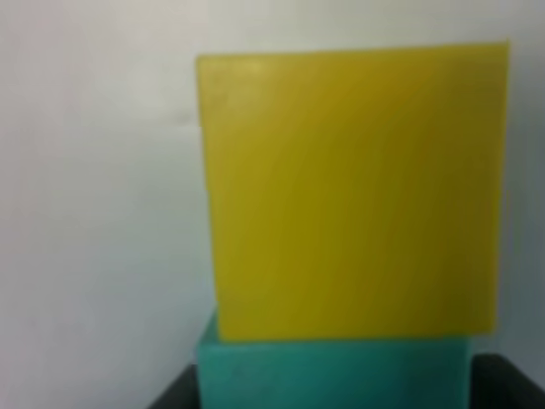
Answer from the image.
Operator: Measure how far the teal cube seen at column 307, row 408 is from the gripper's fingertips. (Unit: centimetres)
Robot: 2.5 centimetres
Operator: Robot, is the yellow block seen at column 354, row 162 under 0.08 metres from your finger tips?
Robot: Yep
